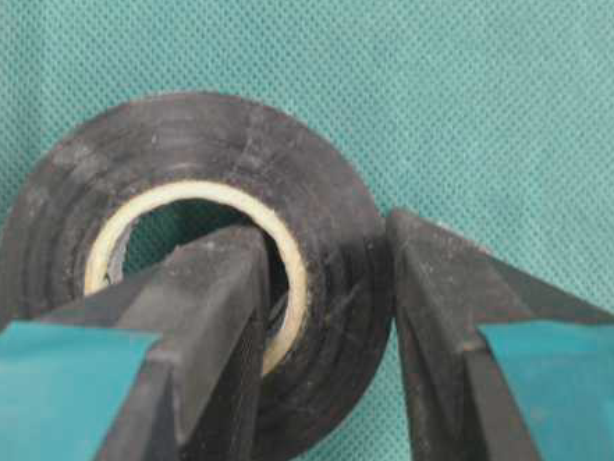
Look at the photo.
- camera-to-pixel (410, 80) minus camera-to-pixel (329, 266)? No need to be exact. Tell me briefly.
- By about 24 mm.
- camera-to-pixel (575, 2) minus camera-to-black tape roll near (337, 259)? No need to be exact. Tell me briefly.
- By about 21 mm.
- camera-to-pixel (132, 71) minus camera-to-pixel (67, 258)? No need to be exact. Tell me briefly.
- By about 24 mm.
- camera-to-pixel (461, 77) minus camera-to-pixel (61, 273)? No need to be exact. Tell me briefly.
- By about 24 mm.
